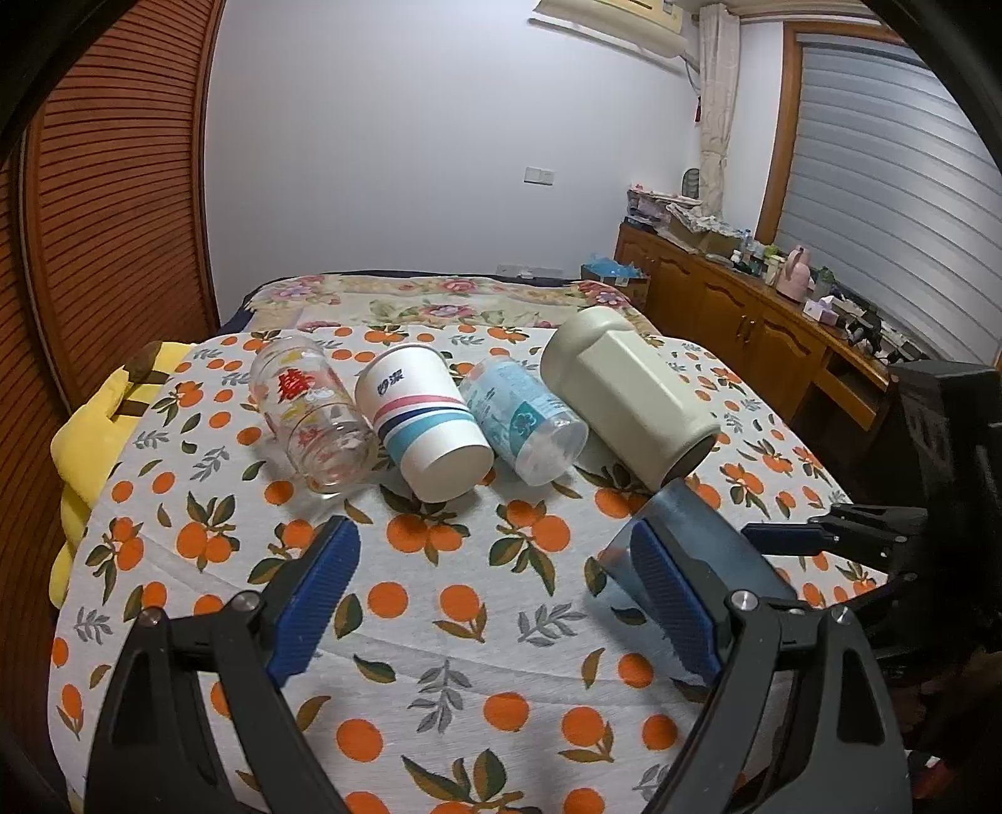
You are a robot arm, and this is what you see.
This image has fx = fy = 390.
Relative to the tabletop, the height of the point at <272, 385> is 5 cm.
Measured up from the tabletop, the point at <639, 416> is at 6 cm.
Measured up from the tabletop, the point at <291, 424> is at 5 cm.
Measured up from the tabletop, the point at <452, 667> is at 0 cm.
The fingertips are 8 cm off the tabletop.
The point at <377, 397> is 5 cm above the tabletop.
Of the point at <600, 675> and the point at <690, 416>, the point at <690, 416> is higher.
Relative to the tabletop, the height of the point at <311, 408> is 5 cm.
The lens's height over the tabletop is 19 cm.
